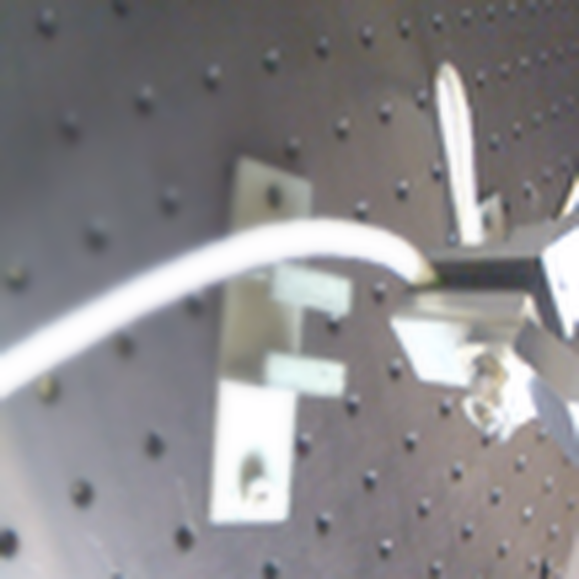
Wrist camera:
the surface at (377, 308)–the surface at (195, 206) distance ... 8 centimetres
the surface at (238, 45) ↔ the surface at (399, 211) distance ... 8 centimetres
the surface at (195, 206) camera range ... 17 centimetres
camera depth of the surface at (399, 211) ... 23 centimetres
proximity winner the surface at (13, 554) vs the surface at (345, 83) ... the surface at (13, 554)
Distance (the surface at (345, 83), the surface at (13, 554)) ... 17 centimetres
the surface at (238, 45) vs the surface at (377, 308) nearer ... the surface at (238, 45)
